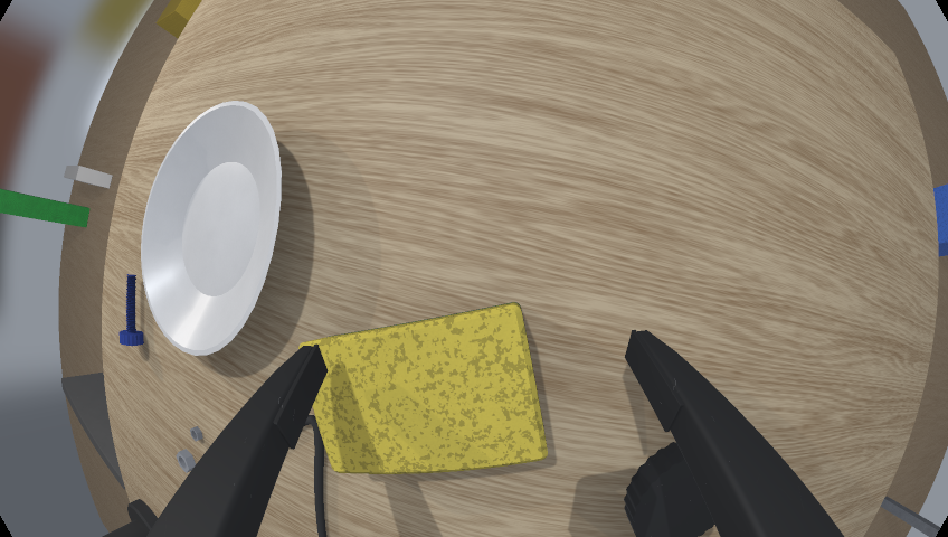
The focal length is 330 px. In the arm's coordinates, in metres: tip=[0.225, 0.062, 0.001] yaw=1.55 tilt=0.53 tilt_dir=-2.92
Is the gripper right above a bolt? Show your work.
Bolt: at (131, 332)
Spot straight below the gripper: (476, 355)
Error right in the image ~ -0.282 m
Error up in the image ~ -0.005 m (measured parallel to the ground, though from here the point appears above the landing spot)
Image right, in the arm's axes = (cos(yaw), sin(yaw)) = (cos(1.55), sin(1.55)) = (0.021, 1.000)
Image up, in the arm's axes = (-sin(yaw), cos(yaw)) = (-1.000, 0.021)
Move = error right * image right + error up * image up = -0.282 * (0.021, 1.000) + (-0.005) * (-1.000, 0.021) = (-0.001, -0.282) m
New position = tip + move = (0.225, 0.062) + (-0.001, -0.282) = (0.224, -0.220) m
Length of the move = sqrt((-0.001)**2 + (-0.282)**2) = 0.282 m
Lined up (within 0.02 m)? 0.282 >= 0.02, so no
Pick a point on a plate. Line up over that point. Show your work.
Plate: at (211, 226)
Spot straight below the gripper: (476, 355)
Error right in the image ~ -0.165 m
Error up in the image ~ 0.067 m
Image right, in the arm's axes = (cos(yaw), sin(yaw)) = (cos(1.55), sin(1.55)) = (0.021, 1.000)
Image up, in the arm's axes = (-sin(yaw), cos(yaw)) = (-1.000, 0.021)
Move = error right * image right + error up * image up = -0.165 * (0.021, 1.000) + 0.067 * (-1.000, 0.021) = (-0.070, -0.164) m
New position = tip + move = (0.225, 0.062) + (-0.070, -0.164) = (0.155, -0.102) m
Length of the move = sqrt((-0.070)**2 + (-0.164)**2) = 0.178 m
Lined up already (within 0.02 m)? 0.178 >= 0.02, so no
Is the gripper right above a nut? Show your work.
Nut: at (196, 433)
Spot straight below the gripper: (476, 355)
Error right in the image ~ -0.206 m
Error up in the image ~ -0.073 m
Image right, in the arm's axes = (cos(yaw), sin(yaw)) = (cos(1.55), sin(1.55)) = (0.021, 1.000)
Image up, in the arm's axes = (-sin(yaw), cos(yaw)) = (-1.000, 0.021)
Move = error right * image right + error up * image up = -0.206 * (0.021, 1.000) + (-0.073) * (-1.000, 0.021) = (0.069, -0.208) m
New position = tip + move = (0.225, 0.062) + (0.069, -0.208) = (0.294, -0.146) m
Length of the move = sqrt(0.069**2 + (-0.208)**2) = 0.219 m
Lined up (within 0.02 m)? 0.219 >= 0.02, so no
